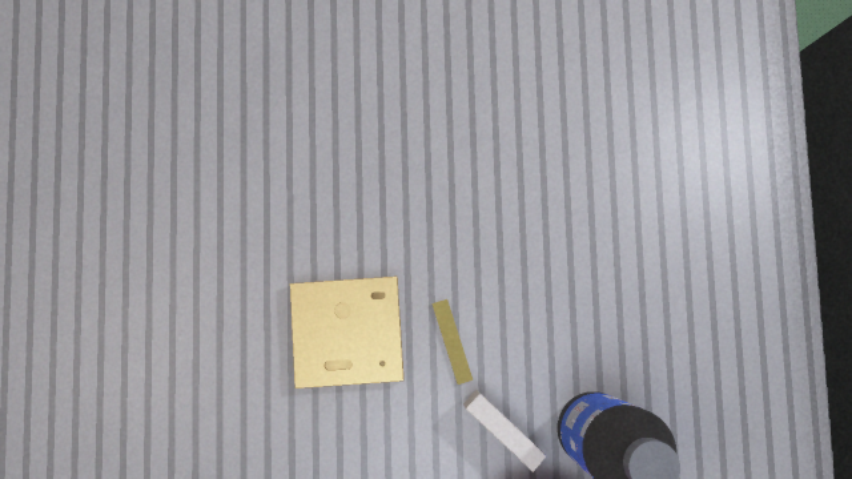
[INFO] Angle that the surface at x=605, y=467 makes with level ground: 62°
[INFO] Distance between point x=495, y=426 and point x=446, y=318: 4 inches
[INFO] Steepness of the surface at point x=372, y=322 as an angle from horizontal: 0°
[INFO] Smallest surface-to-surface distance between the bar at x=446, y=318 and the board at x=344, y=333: 1 inch
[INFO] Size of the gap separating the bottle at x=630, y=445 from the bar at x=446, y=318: 3 inches
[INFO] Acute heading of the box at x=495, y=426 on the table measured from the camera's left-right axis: 43°
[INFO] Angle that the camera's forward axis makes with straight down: 6°
